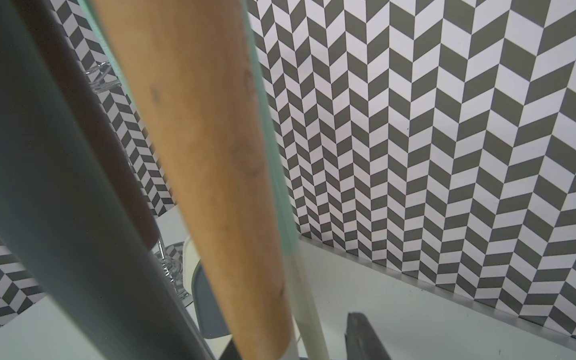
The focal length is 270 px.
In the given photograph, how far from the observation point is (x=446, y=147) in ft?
1.012

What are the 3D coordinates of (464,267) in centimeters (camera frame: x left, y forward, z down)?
(-23.5, 37.4, 10.8)

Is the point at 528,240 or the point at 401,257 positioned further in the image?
the point at 401,257

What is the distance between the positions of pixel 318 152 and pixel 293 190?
107 mm

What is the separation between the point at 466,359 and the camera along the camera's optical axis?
0.330 m

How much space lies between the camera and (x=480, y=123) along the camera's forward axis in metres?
0.278

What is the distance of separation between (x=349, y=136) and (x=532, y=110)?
0.182 m

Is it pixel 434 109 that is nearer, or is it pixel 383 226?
pixel 434 109

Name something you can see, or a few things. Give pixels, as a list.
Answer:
- wood-handled spatula [192,131]

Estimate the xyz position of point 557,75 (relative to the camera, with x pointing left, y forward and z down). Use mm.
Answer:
(-222, 229, -81)

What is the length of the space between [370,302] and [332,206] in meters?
0.143

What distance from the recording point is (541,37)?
0.223 metres

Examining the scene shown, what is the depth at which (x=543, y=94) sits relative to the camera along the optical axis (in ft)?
0.789

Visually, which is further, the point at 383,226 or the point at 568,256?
the point at 383,226

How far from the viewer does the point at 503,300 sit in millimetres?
365

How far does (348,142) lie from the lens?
1.241 ft

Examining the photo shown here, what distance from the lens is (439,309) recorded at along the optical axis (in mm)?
376

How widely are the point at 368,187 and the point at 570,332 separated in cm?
27.3
